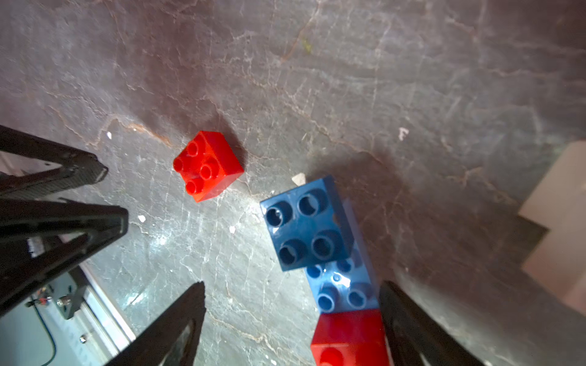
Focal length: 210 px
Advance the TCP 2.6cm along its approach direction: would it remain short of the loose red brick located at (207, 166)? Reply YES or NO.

YES.

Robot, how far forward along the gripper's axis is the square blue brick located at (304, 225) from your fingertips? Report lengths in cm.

The square blue brick located at (304, 225): 0.6cm.

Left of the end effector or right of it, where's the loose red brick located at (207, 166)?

From what I can see, left.

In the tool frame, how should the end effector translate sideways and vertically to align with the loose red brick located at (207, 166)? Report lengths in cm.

It's 4.9cm to the left and 4.0cm up.

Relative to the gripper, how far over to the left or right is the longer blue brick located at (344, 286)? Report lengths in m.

Probably 0.026m to the right.

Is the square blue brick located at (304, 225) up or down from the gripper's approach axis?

It's up in the gripper's frame.

